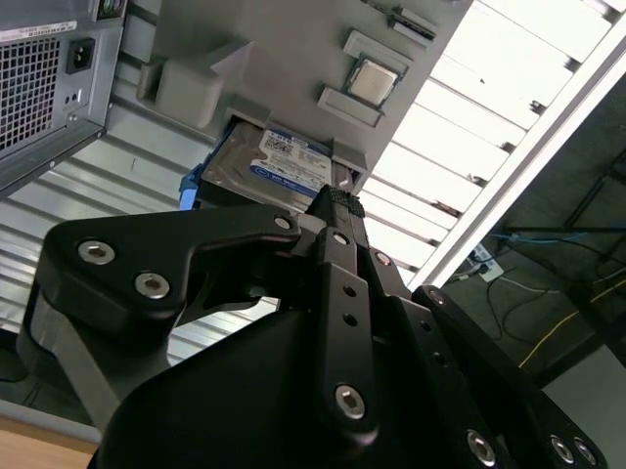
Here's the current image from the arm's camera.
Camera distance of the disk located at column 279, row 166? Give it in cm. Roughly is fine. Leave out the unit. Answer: 27
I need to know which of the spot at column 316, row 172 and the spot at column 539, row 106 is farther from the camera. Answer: spot at column 539, row 106
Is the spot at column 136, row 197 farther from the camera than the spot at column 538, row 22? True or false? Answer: True
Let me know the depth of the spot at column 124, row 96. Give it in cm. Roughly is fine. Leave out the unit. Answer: 35
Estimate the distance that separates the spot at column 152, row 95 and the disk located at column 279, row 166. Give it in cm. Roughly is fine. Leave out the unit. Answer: 13
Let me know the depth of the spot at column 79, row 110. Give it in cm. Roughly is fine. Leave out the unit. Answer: 33
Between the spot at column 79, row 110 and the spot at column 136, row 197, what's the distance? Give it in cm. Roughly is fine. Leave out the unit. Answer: 10
